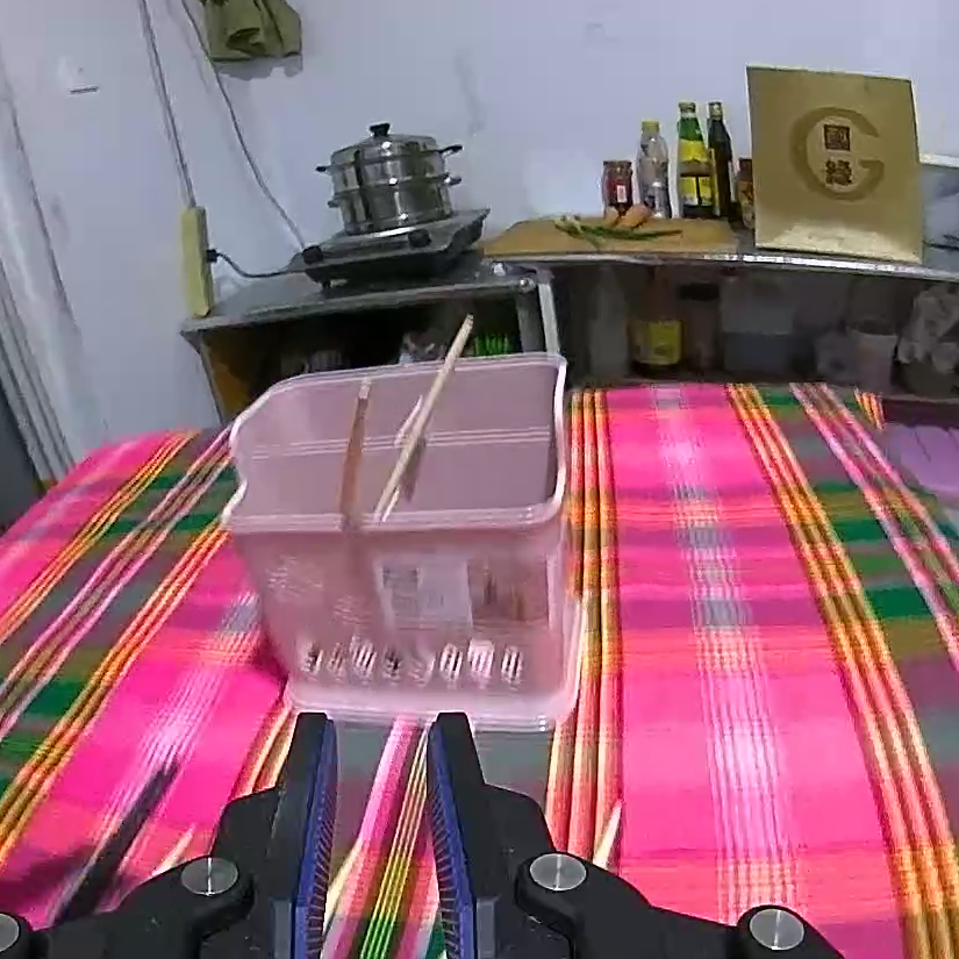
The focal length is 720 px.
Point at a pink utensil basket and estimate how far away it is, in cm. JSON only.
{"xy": [448, 603], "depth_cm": 29.5}
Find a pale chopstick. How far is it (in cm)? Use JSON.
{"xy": [422, 415], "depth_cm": 29.7}
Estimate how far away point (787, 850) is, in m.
0.225
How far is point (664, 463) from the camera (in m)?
0.495
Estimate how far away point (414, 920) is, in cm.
24.5
